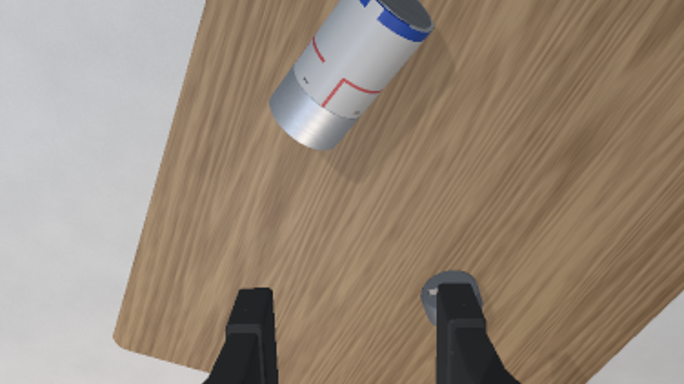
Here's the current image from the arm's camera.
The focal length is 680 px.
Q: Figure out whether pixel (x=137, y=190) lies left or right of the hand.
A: left
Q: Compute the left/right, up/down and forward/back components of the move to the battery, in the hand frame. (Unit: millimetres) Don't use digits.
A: left by one millimetre, up by fifty millimetres, forward by sixty-nine millimetres
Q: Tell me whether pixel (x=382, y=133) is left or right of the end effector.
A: right
